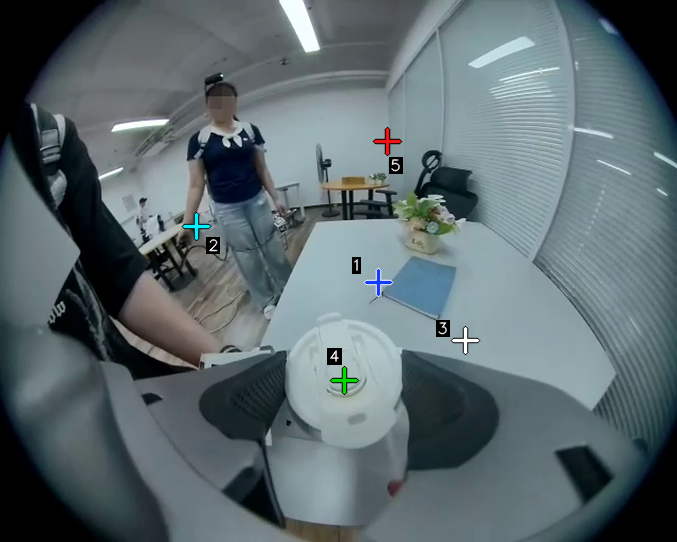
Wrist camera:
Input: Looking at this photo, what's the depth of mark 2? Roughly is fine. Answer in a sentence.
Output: Looking through the camera, mark 2 is about 134 in away.
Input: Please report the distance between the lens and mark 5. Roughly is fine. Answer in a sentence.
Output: The distance between the lens and mark 5 is 105 in.
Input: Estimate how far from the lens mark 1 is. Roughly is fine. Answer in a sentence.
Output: Relative to the camera, mark 1 sits at a depth of 18 in.
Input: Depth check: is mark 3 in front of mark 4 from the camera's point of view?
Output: no
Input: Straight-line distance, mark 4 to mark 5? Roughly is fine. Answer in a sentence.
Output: The distance separating mark 4 and mark 5 is roughly 155 in.
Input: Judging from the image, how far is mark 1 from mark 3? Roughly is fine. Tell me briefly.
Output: Straight-line distance, mark 1 to mark 3: 10 in.
